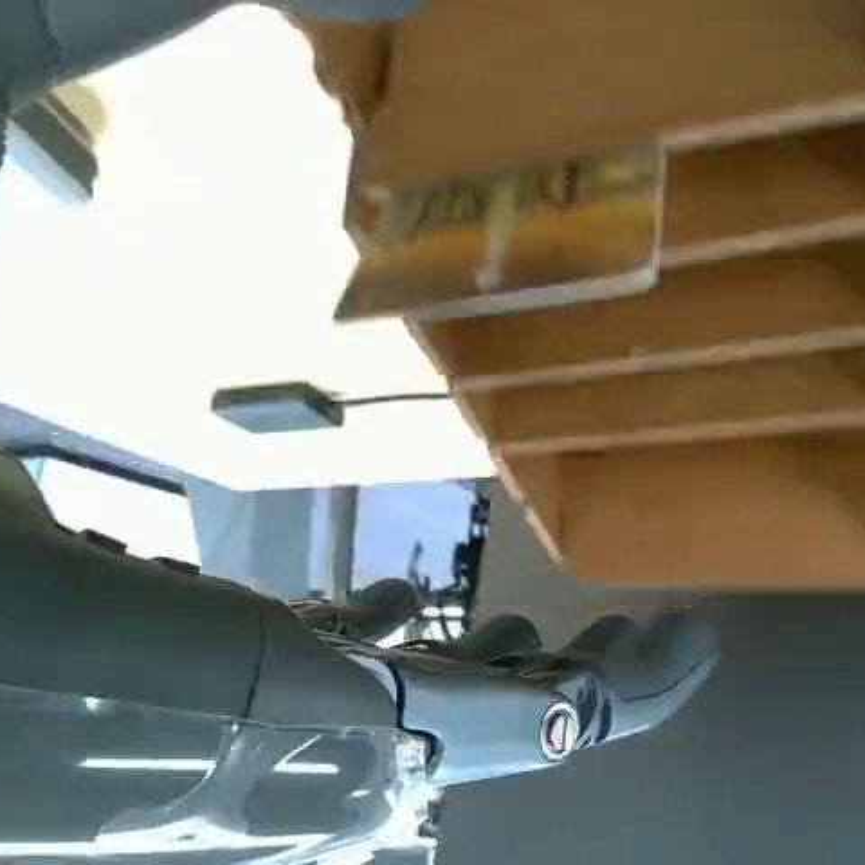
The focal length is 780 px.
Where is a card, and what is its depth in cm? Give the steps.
Pixel: (507, 236)
Opposite edges: (360, 260), (658, 206)
Apparent size = √((658 − 360)² + (260 − 206)²) = 303 px
True size ≈ 5.2 cm
Distance from the camera = focal length × true size / apparent size = 780 × 5.2 / 303 = 13.4 cm
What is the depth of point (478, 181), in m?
0.145
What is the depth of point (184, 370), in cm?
46.6
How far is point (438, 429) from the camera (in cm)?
56.5
